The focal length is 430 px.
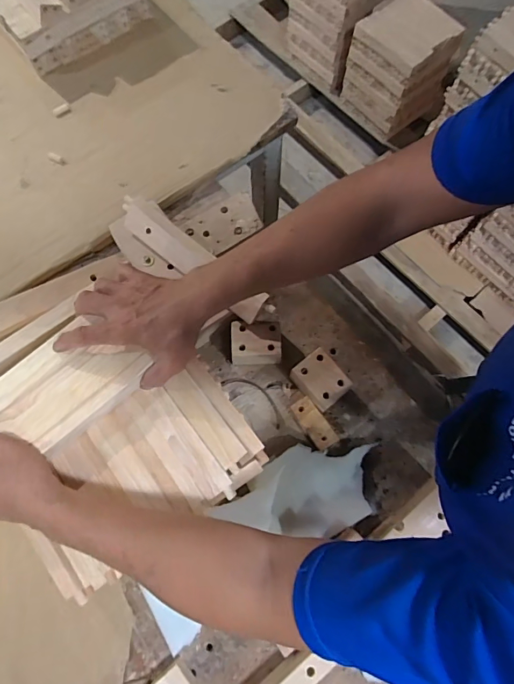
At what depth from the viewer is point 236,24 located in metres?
1.837

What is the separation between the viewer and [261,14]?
182.1cm

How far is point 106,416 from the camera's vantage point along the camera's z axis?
51.5 cm

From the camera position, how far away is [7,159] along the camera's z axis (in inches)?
29.91

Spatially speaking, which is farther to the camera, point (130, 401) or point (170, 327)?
point (130, 401)

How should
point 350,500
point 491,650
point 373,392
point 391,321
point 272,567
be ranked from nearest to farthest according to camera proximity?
point 491,650 < point 272,567 < point 350,500 < point 373,392 < point 391,321

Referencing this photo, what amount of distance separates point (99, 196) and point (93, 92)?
237 mm

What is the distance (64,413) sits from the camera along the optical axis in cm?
47.9

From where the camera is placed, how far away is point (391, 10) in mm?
1398

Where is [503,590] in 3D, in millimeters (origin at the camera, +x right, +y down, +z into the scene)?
(132, 133, 228)

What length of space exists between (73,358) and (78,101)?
1.904 ft

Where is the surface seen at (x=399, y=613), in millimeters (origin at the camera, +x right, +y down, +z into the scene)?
(90, 171, 267)

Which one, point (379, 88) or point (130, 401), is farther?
point (379, 88)

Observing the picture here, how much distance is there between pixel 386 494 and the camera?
0.593 m

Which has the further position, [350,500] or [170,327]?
[350,500]

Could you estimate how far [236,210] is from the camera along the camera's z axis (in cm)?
67.0

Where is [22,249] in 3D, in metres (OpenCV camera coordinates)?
(-0.391, -0.155, 0.712)

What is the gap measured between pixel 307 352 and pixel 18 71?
76.5 centimetres

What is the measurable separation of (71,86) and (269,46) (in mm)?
1373

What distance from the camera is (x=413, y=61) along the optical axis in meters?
1.370

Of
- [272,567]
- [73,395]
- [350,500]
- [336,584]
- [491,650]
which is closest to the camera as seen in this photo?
[491,650]

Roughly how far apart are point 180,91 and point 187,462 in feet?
2.235

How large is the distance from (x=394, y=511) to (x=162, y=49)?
926mm
